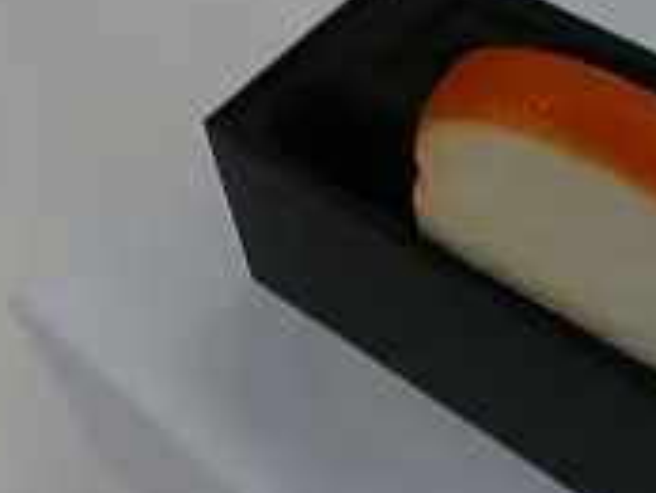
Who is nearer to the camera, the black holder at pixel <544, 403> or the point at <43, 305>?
The nearer one is the black holder at pixel <544, 403>.
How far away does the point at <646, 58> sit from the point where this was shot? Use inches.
About 12 in from the camera.
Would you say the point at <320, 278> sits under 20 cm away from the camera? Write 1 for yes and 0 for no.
0
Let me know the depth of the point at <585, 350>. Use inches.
The camera is 10 in from the point at <585, 350>.
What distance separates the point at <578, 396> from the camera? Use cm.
The depth is 28 cm.
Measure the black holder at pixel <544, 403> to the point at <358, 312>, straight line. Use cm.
Close to 7 cm.
